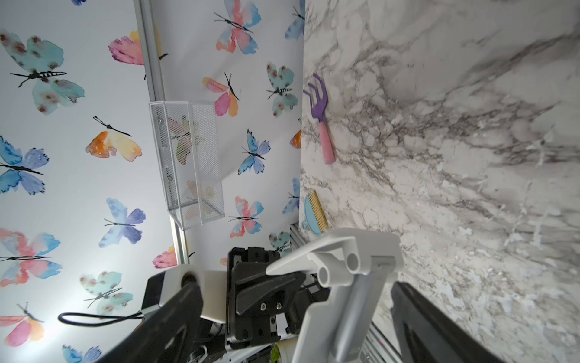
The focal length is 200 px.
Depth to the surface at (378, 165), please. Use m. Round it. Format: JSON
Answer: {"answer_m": 0.38}
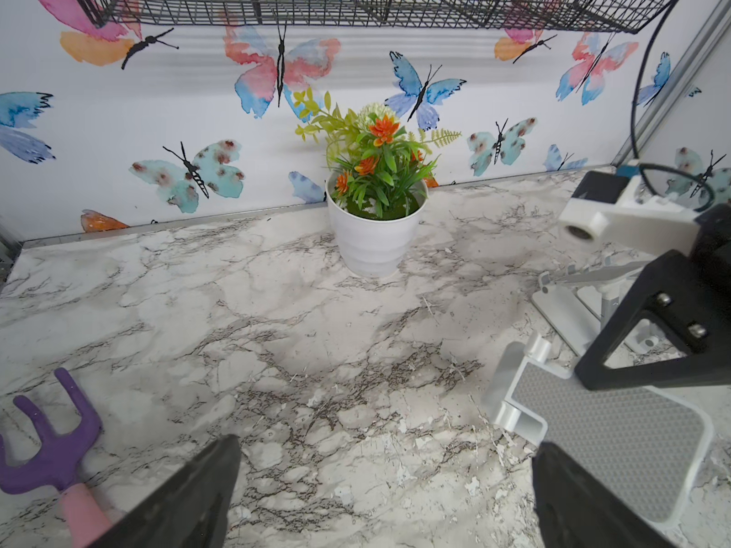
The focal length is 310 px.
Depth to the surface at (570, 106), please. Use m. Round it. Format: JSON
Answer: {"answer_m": 0.59}
